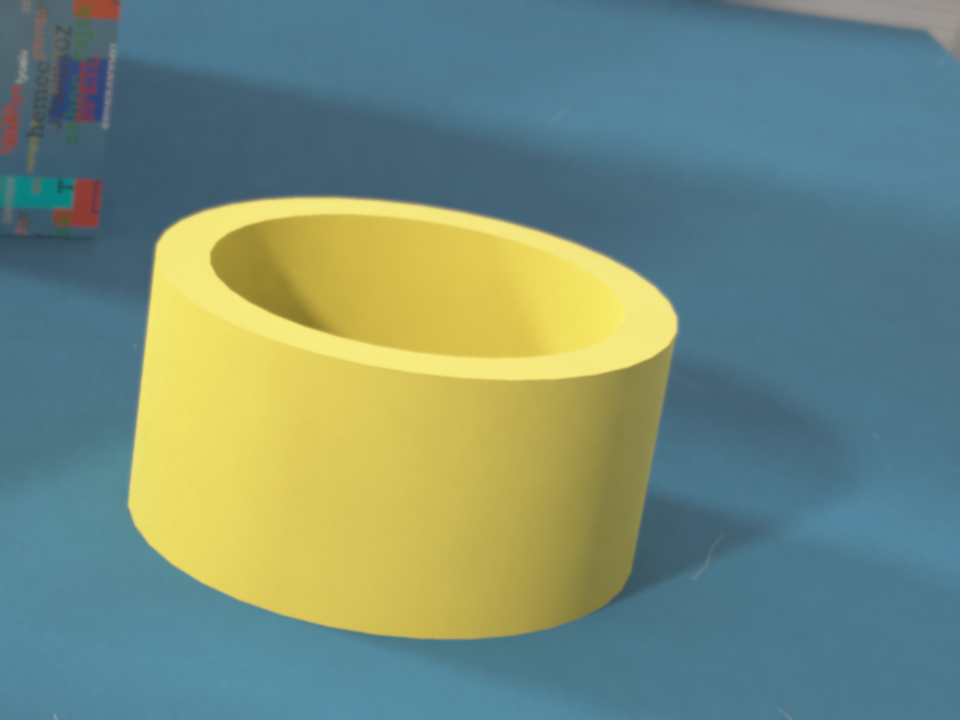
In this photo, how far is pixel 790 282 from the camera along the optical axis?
0.647m

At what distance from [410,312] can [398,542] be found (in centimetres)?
8.6

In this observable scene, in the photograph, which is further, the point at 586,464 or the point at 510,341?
the point at 510,341

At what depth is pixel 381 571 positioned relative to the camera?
41.5cm

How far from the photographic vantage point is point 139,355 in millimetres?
525

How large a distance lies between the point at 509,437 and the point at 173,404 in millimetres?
61

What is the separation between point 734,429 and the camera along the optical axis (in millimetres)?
538

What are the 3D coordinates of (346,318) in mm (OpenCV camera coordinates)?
(-26, -8, 488)

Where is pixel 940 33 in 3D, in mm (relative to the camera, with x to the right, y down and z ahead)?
(188, -133, 1004)

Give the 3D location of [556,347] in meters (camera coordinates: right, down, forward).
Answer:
(0.015, -0.002, 0.478)

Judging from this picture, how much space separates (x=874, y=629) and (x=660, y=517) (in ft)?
0.175

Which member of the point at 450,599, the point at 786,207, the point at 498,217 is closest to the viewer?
the point at 450,599

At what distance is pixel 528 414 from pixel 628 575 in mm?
59

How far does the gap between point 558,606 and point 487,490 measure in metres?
0.031

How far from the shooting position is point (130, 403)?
499 mm

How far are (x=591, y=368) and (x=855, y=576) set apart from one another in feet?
0.284

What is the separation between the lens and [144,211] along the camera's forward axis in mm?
620

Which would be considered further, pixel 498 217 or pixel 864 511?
pixel 498 217

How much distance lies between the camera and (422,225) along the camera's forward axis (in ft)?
1.586

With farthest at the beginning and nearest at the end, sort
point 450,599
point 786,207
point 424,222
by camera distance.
point 786,207, point 424,222, point 450,599

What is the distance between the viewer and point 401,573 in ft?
1.363

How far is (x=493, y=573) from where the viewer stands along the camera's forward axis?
0.420 meters

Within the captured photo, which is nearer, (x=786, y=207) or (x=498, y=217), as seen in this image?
(x=498, y=217)
